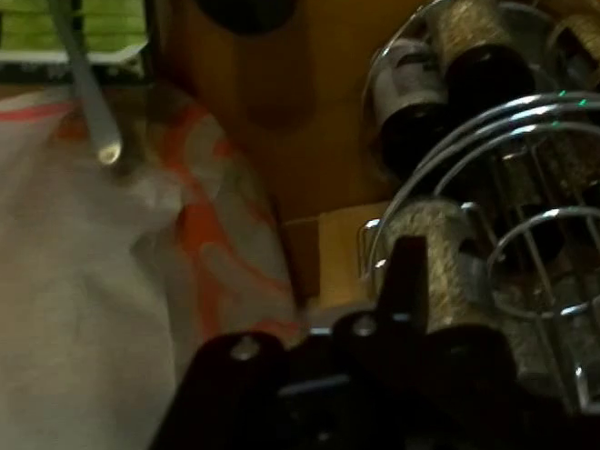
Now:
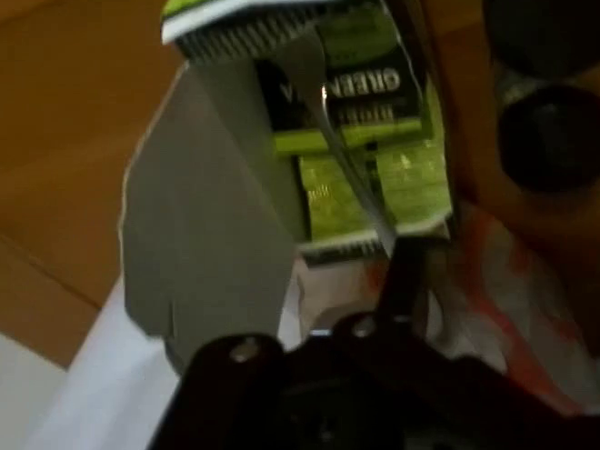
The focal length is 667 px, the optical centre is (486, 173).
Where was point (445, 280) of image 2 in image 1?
[141, 143]
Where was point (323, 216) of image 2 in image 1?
[16, 42]
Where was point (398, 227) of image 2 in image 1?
[91, 55]
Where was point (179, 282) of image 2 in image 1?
out of view
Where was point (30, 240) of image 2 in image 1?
out of view
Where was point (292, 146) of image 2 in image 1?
out of view
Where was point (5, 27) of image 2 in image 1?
out of view
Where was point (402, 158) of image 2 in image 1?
out of view
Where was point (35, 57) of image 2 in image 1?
out of view
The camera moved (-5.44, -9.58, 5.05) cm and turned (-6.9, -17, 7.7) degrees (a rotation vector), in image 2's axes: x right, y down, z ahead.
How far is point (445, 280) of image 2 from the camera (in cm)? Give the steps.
In image 1: (141, 143)
Lens distortion: small
With the camera's turn undone = (141, 143) rotated by (6.9, 17, -7.7) degrees = (356, 98)
Shift in y = 98 − 280 = -182 px
Pixels from centre = 98 − 173 = -75 px
Depth = (focal length × move down − pixels from centre × move ahead) ÷ shift = (667 × (-9.58) − (-75) × 5.05) ÷ (-182) = (-6389.86 − (-378.75)) ÷ (-182) = -6011.11 ÷ (-182) = 33.0 cm
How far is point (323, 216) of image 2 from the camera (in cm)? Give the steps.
In image 1: (16, 42)
Lens distortion: small
With the camera's turn undone = (16, 42) rotated by (6.9, 17, -7.7) degrees = (244, 26)
Shift in y = 26 − 216 = -190 px
Pixels from centre = 26 − 173 = -147 px
Depth = (focal length × move down − pixels from centre × move ahead) ÷ shift = (667 × (-9.58) − (-147) × 5.05) ÷ (-190) = (-6389.86 − (-742.35)) ÷ (-190) = -5647.51 ÷ (-190) = 29.7 cm
